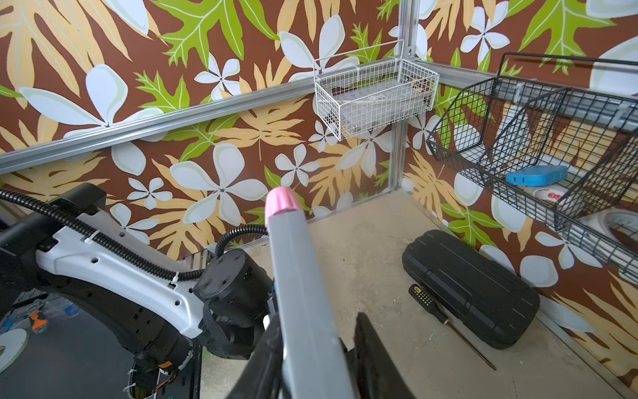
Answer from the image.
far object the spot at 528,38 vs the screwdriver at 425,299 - the screwdriver at 425,299
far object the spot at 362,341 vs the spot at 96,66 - the spot at 96,66
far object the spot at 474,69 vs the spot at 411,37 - the spot at 411,37
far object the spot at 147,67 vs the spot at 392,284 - the spot at 392,284
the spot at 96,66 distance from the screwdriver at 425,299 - 81.6 centimetres
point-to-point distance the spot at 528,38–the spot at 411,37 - 28.9 centimetres
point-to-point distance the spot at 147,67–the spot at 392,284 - 71.9 centimetres
